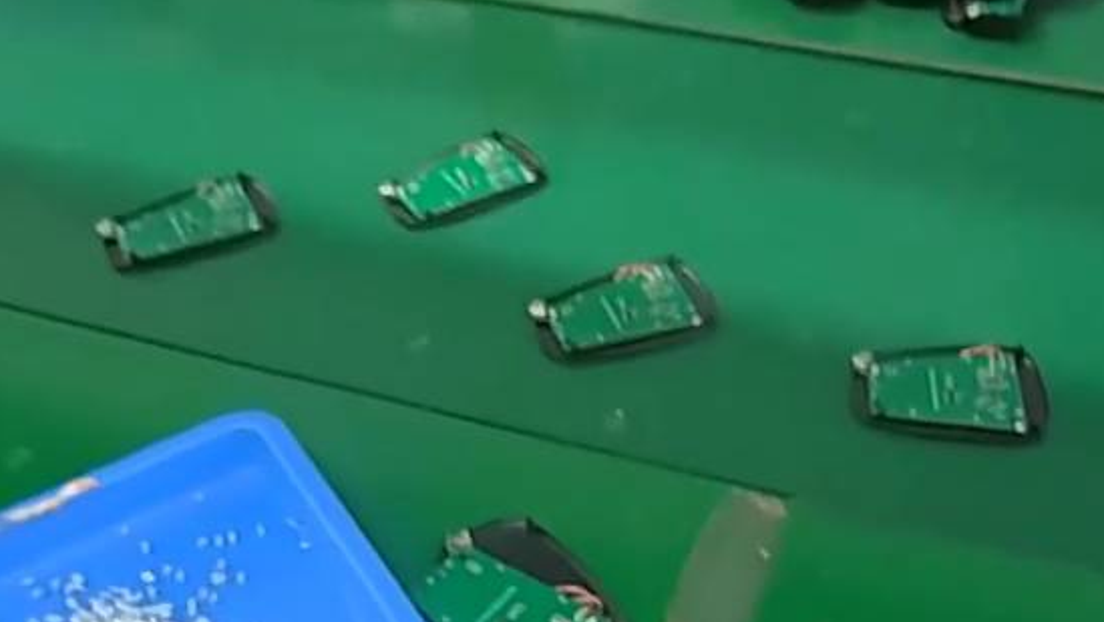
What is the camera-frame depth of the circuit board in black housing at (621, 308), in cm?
62.3
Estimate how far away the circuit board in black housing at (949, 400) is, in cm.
57.9
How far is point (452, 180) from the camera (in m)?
0.696
